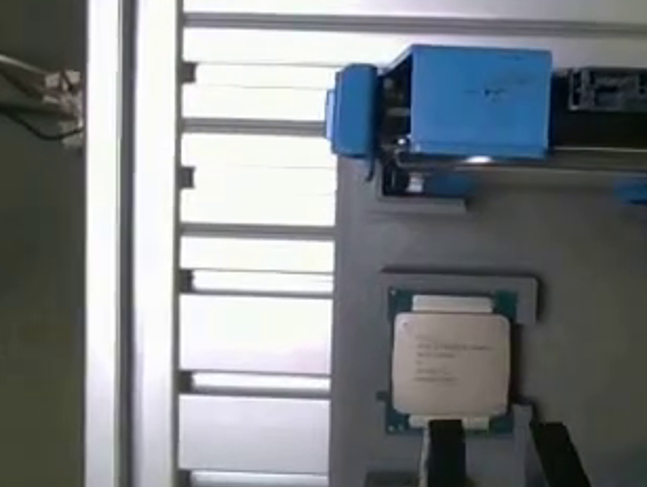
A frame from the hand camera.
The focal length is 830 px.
which farther the spot at pixel (97, 161) or the spot at pixel (536, 104)	the spot at pixel (97, 161)
which farther the spot at pixel (127, 471) or the cpu at (456, 357)	the spot at pixel (127, 471)
depth of the spot at pixel (430, 338)	0.30 m
viewer distance to the spot at pixel (135, 64)	0.33 m
range the cpu at (456, 357) to the spot at pixel (536, 104)	0.16 m
Euclidean the spot at pixel (197, 220)–the spot at pixel (557, 270)	0.14 m
depth of the spot at pixel (557, 270)	0.30 m
